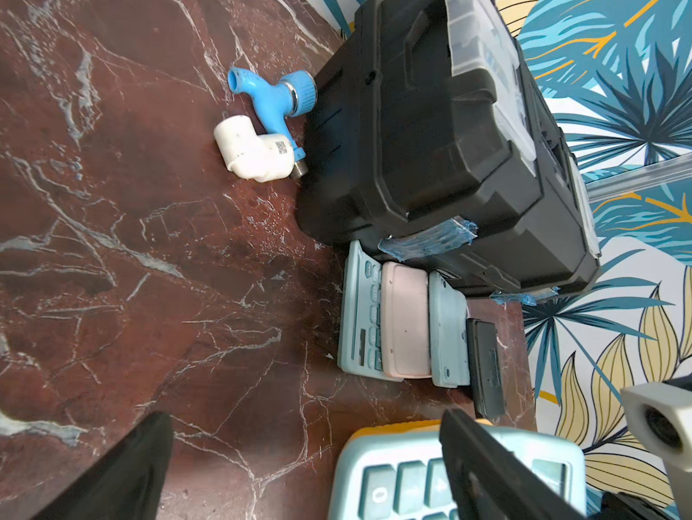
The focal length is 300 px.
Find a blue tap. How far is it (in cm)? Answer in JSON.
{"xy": [281, 100], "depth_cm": 28.6}
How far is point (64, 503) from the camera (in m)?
0.060
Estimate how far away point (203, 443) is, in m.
0.211
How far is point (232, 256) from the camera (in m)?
0.252
